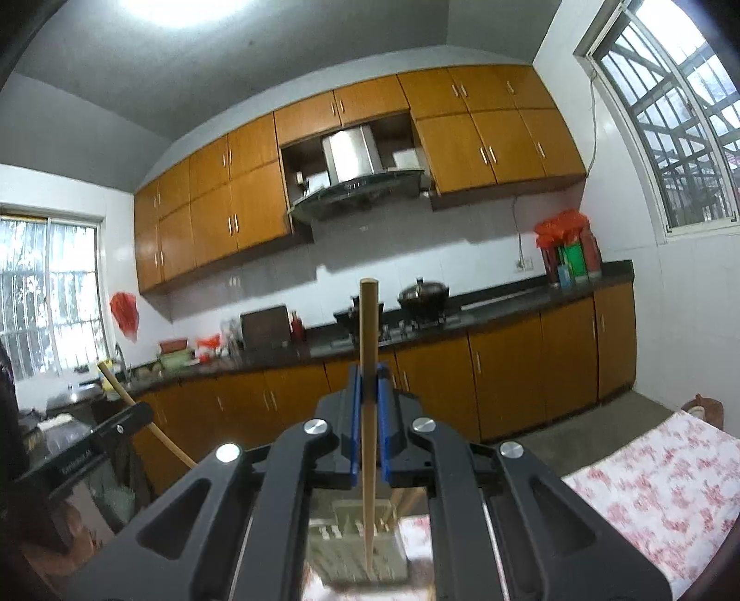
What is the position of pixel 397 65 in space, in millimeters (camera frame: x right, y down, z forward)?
(219, -1722, 1531)

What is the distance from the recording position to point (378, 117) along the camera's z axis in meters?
1.561

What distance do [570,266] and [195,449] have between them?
290.9 cm

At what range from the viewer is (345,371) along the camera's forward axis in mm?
1454

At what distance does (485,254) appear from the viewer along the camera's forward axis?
1.859m

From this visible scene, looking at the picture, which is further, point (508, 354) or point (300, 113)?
point (300, 113)

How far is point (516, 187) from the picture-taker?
5.142ft

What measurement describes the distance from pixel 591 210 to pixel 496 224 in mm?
756

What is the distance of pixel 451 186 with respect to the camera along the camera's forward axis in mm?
1520

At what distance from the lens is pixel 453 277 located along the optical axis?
74.81 inches

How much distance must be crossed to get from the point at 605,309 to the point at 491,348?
2.516 feet

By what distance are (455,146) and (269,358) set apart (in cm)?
172.6

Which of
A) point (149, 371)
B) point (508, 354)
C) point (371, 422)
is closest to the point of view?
point (371, 422)

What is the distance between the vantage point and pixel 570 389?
127.6cm

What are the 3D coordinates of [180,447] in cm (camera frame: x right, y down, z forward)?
(-128.6, 100.0, 144.7)

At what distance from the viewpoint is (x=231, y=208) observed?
172.4cm

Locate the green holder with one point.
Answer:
(361, 545)

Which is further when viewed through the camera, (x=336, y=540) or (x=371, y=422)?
(x=336, y=540)
